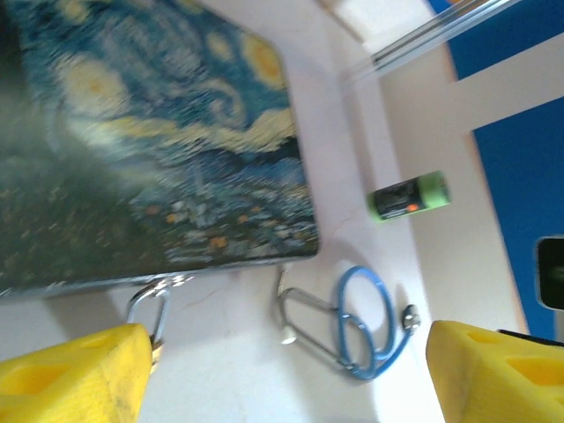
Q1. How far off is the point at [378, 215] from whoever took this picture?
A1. 20.7 in.

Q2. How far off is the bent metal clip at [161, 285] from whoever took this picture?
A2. 6.9 in.

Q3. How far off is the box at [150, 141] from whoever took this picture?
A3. 6.8 in.

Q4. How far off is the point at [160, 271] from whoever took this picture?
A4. 6.3 in.

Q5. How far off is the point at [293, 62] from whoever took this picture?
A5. 18.9 in.

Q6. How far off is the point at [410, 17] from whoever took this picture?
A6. 27.6 in.

